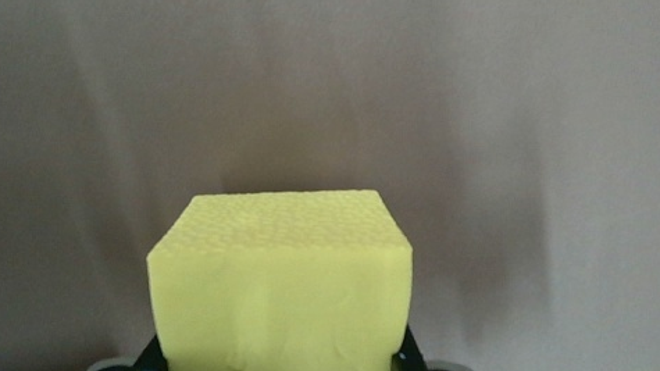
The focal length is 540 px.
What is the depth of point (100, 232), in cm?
18.4
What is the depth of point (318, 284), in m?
0.124
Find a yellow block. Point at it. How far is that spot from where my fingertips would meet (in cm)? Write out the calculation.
Where the fingertips would meet: at (288, 351), depth ≈ 16.4 cm
Yellow block: at (282, 288), depth ≈ 12.4 cm
Forward = object depth - fingertip depth = 12.4 - 16.4 = -4.0 cm
Right of the fingertips ≈ 0.1 cm
Down from the fingertips ≈ -3.0 cm
Total distance = √(forward² + right² + down²) = √((-4.0)² + 0.1² + (-3.0)²) = 5.0 cm
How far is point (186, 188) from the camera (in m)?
0.183
